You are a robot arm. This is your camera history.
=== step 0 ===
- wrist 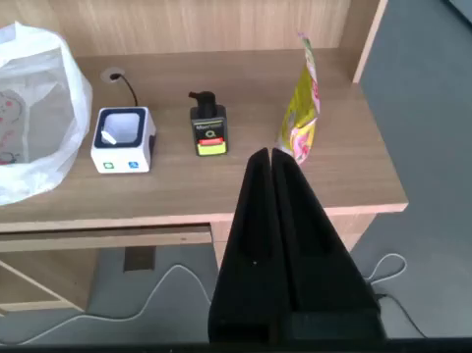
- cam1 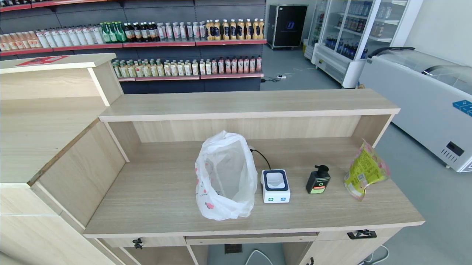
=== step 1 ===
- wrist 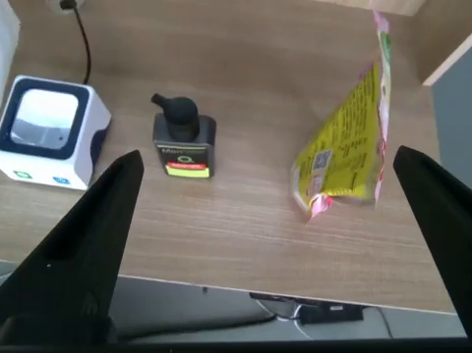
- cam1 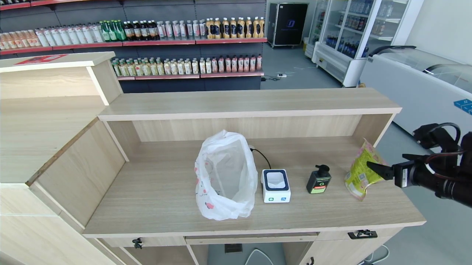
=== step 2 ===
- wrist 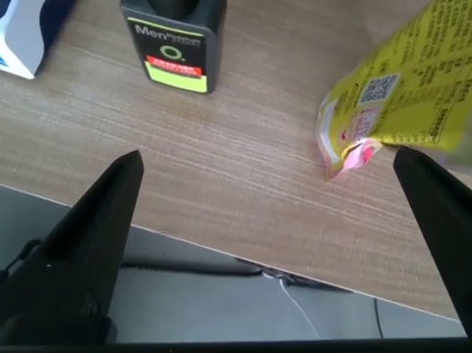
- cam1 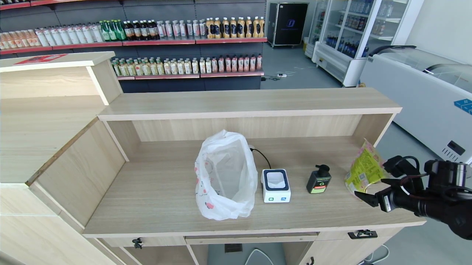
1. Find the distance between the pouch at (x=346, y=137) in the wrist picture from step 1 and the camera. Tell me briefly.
323 mm or so.
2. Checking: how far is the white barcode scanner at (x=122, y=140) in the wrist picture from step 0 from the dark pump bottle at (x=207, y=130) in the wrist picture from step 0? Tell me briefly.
Approximately 157 mm.
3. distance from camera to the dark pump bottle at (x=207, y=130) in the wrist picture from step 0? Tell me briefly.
About 570 mm.
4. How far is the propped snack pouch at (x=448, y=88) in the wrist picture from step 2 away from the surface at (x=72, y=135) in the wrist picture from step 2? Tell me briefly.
roughly 279 mm
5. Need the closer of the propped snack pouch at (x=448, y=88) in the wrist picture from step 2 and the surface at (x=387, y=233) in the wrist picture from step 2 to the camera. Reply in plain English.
Should be the propped snack pouch at (x=448, y=88) in the wrist picture from step 2.
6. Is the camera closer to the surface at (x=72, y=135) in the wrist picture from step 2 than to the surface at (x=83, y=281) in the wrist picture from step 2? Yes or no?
No.
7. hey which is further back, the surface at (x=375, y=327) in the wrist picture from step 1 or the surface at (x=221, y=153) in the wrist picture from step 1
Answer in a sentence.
The surface at (x=375, y=327) in the wrist picture from step 1 is deeper.
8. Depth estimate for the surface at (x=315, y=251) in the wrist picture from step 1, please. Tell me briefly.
Roughly 402 mm from the viewpoint.
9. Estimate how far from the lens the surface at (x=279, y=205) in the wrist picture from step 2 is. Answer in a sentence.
It's roughly 291 mm from the lens.
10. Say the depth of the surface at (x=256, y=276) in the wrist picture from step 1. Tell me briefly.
385 mm from the camera.
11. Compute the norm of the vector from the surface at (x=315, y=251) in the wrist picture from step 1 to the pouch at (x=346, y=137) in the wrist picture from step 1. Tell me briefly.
~155 mm
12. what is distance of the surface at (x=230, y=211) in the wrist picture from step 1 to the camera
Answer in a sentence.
The camera is 412 mm from the surface at (x=230, y=211) in the wrist picture from step 1.
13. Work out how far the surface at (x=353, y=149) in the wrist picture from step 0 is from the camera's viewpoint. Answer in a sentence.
It's roughly 645 mm from the lens.
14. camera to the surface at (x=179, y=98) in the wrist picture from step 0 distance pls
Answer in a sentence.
I'd say 715 mm.
